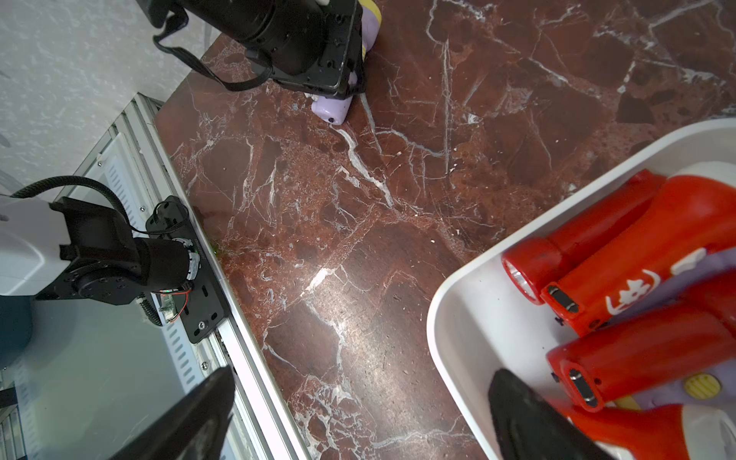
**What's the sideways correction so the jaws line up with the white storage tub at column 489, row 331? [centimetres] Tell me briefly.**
11.9 centimetres right, more or less.

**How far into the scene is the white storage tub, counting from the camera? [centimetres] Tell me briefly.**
Maybe 23.8 centimetres.

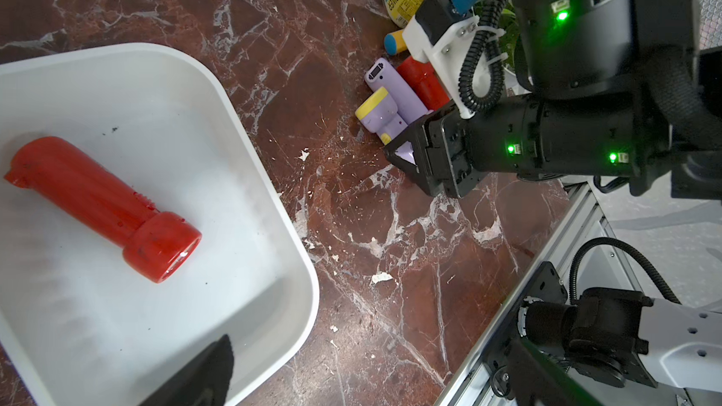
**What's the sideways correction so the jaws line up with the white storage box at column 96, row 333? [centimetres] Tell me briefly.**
20.4 centimetres left, more or less.

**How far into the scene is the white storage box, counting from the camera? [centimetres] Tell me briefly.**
Maybe 21.4 centimetres.

